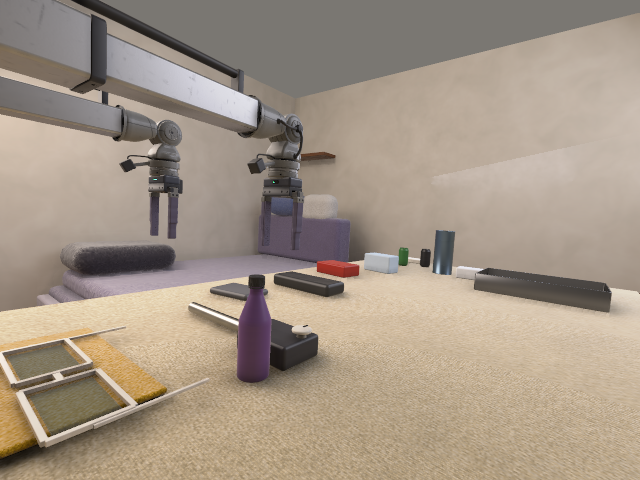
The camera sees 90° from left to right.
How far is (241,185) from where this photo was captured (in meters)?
4.010

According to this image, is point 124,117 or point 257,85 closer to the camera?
point 124,117

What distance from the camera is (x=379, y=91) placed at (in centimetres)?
377.8

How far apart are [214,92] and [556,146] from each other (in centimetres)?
319.6

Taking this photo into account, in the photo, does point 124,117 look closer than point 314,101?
Yes

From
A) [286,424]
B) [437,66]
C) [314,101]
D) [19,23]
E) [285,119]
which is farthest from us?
[314,101]

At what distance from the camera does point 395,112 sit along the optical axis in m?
3.659

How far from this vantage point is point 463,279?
5.824ft

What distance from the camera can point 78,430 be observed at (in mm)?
395

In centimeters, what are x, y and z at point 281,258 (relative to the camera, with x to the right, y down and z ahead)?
(-46.4, 22.3, 385.6)

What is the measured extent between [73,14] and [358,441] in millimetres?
618

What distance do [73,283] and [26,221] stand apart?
66.0 centimetres

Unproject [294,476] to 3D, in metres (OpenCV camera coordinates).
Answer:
(-0.030, 0.277, 0.375)

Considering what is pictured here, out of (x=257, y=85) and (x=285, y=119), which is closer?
(x=285, y=119)

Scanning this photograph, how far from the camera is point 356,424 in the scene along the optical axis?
1.561ft

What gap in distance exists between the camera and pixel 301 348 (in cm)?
65.1

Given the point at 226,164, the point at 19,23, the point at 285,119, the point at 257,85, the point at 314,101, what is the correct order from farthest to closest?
the point at 314,101 → the point at 257,85 → the point at 226,164 → the point at 285,119 → the point at 19,23

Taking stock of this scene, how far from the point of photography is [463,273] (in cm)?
179.1

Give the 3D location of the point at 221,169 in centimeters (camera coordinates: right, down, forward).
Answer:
(-115.9, -83.0, 376.6)

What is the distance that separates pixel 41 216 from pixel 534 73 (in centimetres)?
431.5

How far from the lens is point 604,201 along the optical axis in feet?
8.422

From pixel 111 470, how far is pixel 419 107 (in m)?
3.792

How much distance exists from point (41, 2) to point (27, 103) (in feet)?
1.083
